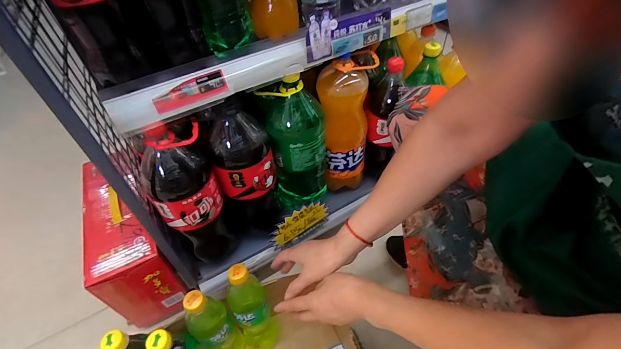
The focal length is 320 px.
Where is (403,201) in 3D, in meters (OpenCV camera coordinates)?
(0.113, 0.032, 0.387)

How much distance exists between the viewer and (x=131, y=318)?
0.627 metres

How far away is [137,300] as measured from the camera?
1.986 feet

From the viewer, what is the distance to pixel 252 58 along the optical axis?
45.1 cm

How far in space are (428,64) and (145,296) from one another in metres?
0.722

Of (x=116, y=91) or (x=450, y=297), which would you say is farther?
(x=450, y=297)

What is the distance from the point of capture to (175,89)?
0.424 m

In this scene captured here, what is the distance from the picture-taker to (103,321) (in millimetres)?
705

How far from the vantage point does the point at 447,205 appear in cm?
50.4

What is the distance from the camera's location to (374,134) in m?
0.681

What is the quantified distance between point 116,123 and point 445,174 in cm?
41.6

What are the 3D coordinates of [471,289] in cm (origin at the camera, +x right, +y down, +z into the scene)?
(26.7, 19.0, 53.0)

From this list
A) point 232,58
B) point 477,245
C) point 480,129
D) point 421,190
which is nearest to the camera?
point 480,129

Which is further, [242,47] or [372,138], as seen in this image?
[372,138]

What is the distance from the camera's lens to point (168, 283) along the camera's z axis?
2.038 ft

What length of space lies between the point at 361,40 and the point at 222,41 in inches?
9.21

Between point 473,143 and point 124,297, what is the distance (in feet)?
2.069

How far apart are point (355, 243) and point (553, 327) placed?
0.227 m

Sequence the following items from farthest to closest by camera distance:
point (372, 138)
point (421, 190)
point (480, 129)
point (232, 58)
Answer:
point (372, 138) → point (232, 58) → point (421, 190) → point (480, 129)

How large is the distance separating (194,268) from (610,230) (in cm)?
66.3

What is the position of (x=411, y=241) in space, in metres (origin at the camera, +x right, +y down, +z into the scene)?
(0.182, 0.120, 0.574)

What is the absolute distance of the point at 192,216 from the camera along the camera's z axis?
0.508 metres

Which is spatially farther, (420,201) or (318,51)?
(318,51)
